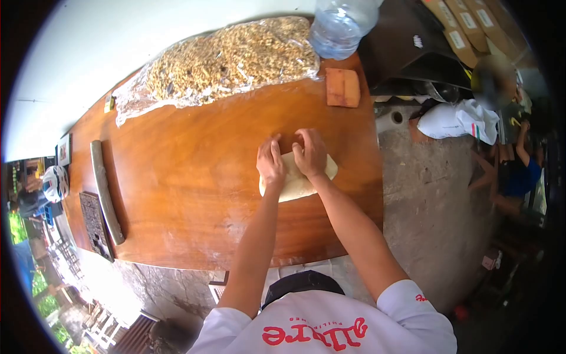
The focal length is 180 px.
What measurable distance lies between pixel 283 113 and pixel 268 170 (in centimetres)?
19.7

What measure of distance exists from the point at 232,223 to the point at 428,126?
5.177ft

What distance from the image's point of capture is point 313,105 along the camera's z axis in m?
0.539

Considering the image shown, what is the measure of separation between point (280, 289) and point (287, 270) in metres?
0.177

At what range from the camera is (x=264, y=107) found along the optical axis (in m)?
0.538

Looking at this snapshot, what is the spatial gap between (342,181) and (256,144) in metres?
0.295

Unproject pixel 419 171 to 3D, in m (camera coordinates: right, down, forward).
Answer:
(1.236, -0.040, 1.294)

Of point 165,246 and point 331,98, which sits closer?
point 331,98

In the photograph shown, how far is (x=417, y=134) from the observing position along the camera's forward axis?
4.100 feet

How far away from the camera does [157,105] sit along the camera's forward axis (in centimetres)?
51.4

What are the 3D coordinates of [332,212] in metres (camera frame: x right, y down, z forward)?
(0.116, 0.086, 0.406)

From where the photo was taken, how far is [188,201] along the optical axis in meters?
0.573

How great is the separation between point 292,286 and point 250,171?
1.271 feet

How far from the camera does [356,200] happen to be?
56.6 centimetres

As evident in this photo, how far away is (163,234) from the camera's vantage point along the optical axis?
60.0 centimetres

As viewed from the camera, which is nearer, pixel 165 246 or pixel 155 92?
pixel 155 92

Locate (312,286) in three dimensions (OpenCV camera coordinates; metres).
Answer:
(0.091, 0.339, 0.477)

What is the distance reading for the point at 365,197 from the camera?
1.846 feet

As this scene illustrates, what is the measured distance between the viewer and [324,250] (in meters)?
0.595

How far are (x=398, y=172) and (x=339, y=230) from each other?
122.0 centimetres

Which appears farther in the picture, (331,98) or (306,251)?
(306,251)
